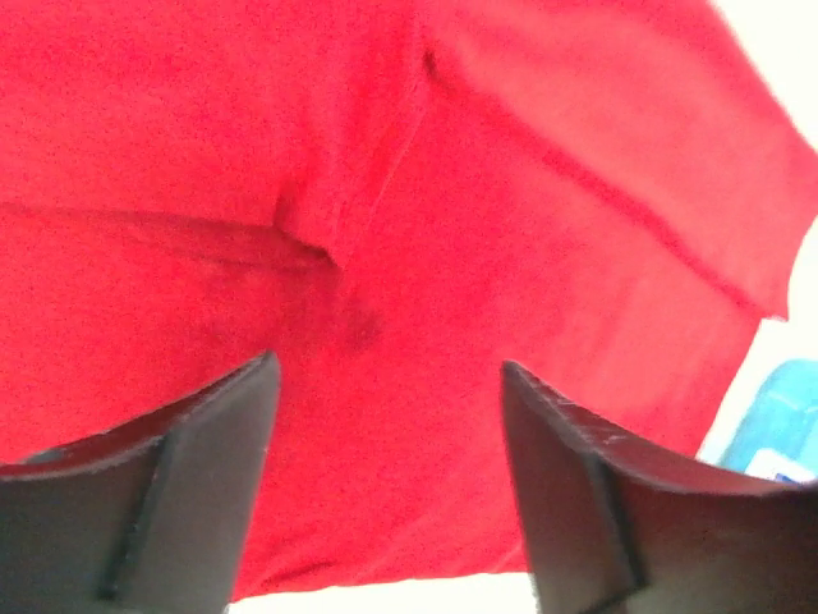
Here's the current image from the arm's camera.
Operator: For the red cloth located at <401, 197>, the stationary target, which direction must the sleeve located at <643, 90> be moved horizontally in the image? Answer in JSON.
Robot: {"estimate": "left"}
Operator: Advancing 10 centimetres: do the gripper fingertips stop short of the sleeve located at <643, 90>? Answer in JSON.
Robot: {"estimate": true}
